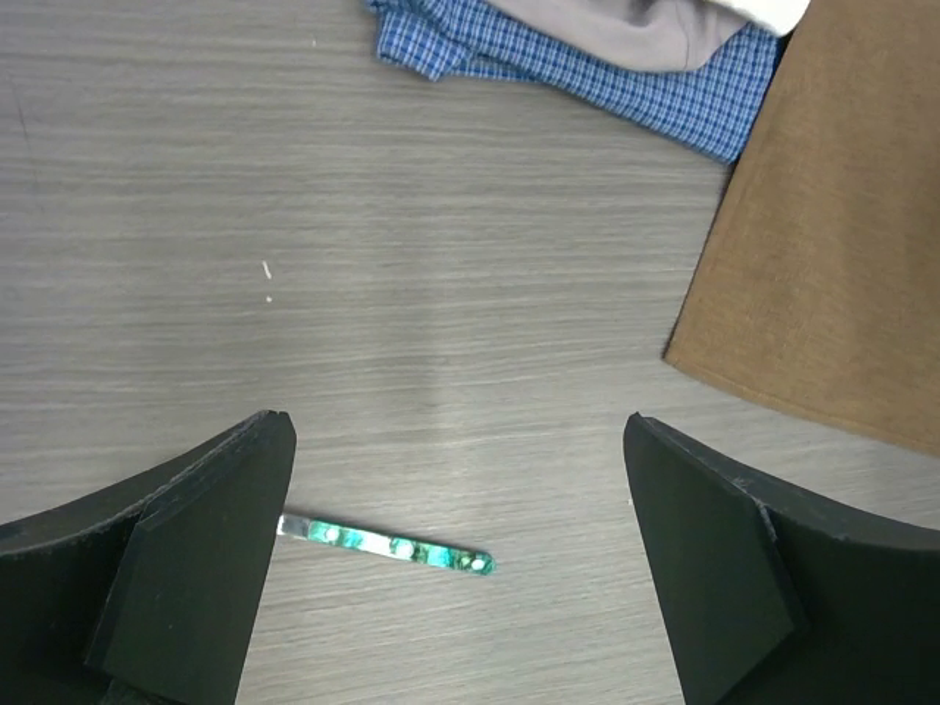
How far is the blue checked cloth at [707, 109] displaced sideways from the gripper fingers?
Around 16cm to the right.

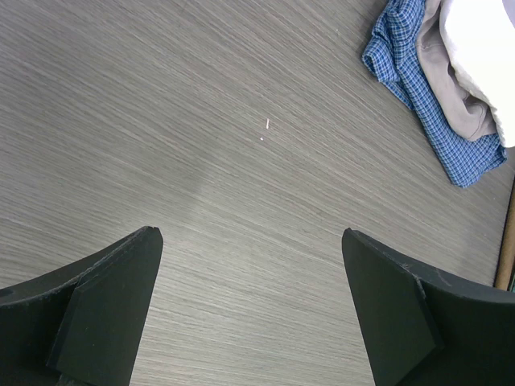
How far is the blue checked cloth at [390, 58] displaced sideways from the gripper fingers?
Around 16cm to the right.

